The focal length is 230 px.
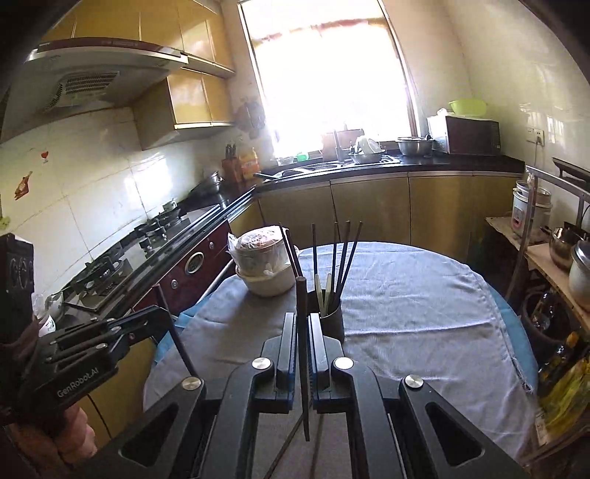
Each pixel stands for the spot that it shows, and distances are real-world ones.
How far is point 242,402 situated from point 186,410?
19mm

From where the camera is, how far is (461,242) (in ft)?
3.713

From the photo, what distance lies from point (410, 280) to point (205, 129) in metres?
1.516

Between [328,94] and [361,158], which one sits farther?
[328,94]

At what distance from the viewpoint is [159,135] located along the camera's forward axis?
37.37 inches

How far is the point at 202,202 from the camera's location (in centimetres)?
133.9

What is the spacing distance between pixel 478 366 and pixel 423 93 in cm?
176.7

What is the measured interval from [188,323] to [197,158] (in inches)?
57.41

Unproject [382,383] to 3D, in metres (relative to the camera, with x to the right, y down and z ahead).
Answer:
(0.031, 0.046, 0.070)

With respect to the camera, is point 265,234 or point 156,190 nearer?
point 265,234

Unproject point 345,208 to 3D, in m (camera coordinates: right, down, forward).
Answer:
(0.255, -0.279, 1.204)

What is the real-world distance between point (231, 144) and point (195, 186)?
0.488 metres

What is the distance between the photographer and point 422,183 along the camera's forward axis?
3.386 feet

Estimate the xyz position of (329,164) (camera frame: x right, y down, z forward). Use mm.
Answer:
(209, -661, 1460)

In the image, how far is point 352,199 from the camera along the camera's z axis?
1.169m

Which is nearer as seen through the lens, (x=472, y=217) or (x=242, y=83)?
(x=472, y=217)

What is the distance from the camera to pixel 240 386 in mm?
67

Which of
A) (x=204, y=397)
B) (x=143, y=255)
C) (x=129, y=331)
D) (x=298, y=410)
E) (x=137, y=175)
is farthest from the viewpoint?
(x=137, y=175)

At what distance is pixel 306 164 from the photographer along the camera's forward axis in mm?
1628

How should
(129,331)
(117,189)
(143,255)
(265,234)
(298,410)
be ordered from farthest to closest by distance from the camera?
(117,189) → (143,255) → (265,234) → (298,410) → (129,331)

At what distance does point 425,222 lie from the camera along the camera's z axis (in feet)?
3.726

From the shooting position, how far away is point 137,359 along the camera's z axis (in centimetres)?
44.4

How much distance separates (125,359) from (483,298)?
89.8 centimetres
